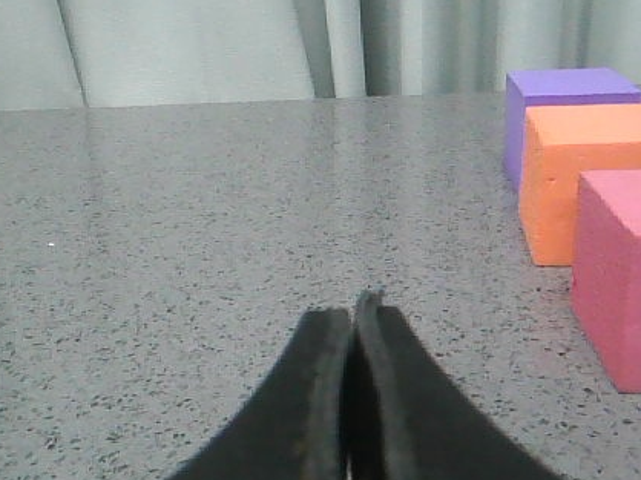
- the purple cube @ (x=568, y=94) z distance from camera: 389 millimeters
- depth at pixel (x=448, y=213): 401 millimeters
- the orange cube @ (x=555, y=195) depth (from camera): 326 millimeters
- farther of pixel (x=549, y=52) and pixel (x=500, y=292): Pixel (x=549, y=52)
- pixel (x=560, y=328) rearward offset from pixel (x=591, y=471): 68 millimeters
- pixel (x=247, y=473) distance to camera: 73 millimeters
